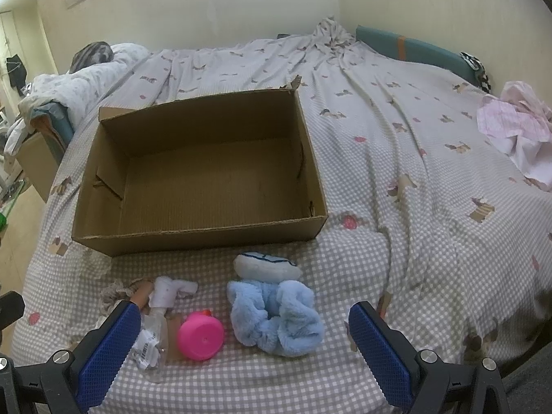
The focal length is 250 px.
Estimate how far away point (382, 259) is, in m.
0.242
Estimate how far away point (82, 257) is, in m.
0.318
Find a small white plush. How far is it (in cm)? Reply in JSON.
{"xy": [267, 268], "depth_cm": 22.5}
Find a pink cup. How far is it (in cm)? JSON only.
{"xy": [201, 336], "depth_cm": 20.9}
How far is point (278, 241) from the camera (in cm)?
27.5
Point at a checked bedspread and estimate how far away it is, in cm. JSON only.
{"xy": [412, 194], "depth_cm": 28.7}
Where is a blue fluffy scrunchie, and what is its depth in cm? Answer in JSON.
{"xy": [275, 319], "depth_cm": 20.4}
